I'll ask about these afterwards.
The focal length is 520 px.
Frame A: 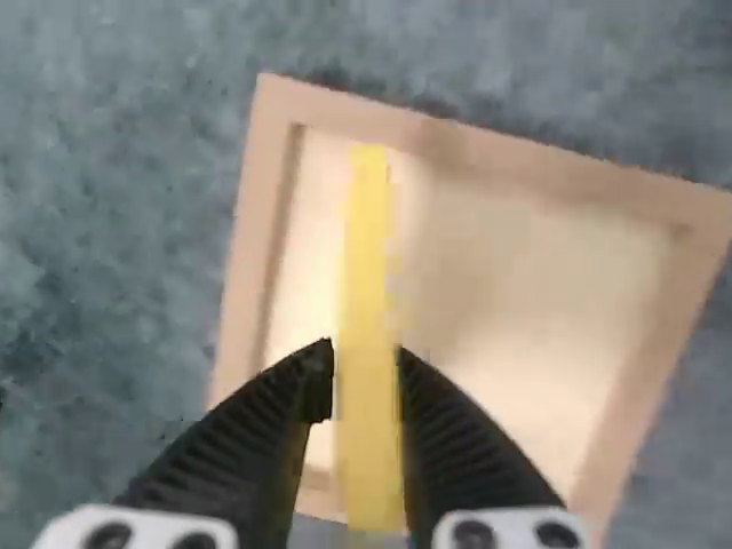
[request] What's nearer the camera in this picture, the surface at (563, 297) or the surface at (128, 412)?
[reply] the surface at (563, 297)
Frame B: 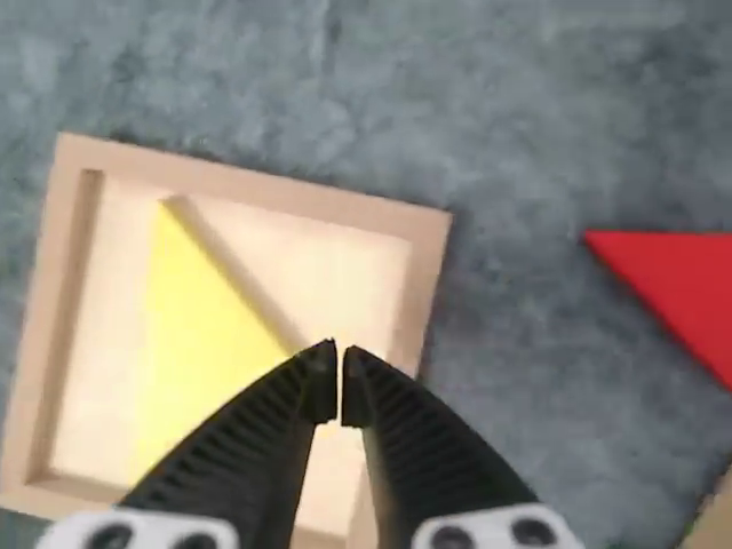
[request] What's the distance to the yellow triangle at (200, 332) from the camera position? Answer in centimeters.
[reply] approximately 16.9 cm
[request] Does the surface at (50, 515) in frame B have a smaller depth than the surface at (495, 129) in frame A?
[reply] no
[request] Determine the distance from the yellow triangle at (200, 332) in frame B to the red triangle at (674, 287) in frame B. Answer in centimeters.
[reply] approximately 15.0 cm
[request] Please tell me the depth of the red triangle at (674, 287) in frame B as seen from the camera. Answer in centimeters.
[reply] approximately 16.0 cm
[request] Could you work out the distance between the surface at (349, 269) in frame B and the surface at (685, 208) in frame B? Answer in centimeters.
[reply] approximately 10.7 cm
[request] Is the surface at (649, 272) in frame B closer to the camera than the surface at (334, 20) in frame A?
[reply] no
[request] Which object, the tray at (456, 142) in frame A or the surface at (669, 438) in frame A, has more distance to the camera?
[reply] the surface at (669, 438) in frame A
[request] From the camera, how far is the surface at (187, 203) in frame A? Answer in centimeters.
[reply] approximately 15.1 cm
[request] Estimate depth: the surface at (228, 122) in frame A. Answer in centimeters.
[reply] approximately 14.3 cm
